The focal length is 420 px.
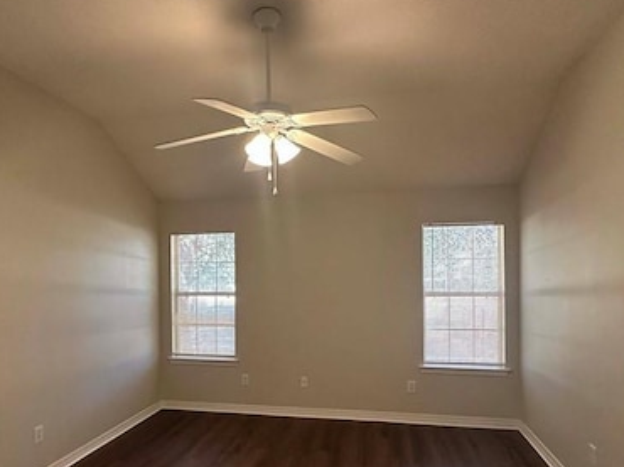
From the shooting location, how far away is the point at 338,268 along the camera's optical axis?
4.75 metres

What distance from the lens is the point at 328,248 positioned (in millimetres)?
4798

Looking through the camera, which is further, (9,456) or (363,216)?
(363,216)

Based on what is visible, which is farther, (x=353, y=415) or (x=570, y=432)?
(x=353, y=415)

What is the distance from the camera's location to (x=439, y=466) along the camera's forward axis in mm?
3362

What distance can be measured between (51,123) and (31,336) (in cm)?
163

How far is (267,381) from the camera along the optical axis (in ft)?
15.5

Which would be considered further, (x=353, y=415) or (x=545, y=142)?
(x=353, y=415)

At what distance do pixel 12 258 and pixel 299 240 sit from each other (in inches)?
111

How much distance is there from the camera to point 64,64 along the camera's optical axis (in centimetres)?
284

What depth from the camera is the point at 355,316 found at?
4.67m

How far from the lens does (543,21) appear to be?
252 centimetres

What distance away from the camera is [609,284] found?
8.36ft

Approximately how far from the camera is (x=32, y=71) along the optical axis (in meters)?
2.91

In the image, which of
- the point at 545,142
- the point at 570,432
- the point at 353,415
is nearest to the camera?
the point at 570,432

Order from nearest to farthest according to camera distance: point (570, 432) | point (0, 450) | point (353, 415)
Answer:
point (0, 450)
point (570, 432)
point (353, 415)

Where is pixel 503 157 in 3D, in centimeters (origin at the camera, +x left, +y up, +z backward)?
(-178, 68, -419)

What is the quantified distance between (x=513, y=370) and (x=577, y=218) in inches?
79.5

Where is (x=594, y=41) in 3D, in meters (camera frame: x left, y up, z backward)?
(-1.66, 1.12, -2.74)

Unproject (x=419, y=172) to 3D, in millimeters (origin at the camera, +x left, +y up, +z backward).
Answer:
(-1066, 581, -4452)

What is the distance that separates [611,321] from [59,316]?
3801mm

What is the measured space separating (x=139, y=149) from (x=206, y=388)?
2.77 metres

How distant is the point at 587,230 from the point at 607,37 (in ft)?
3.66
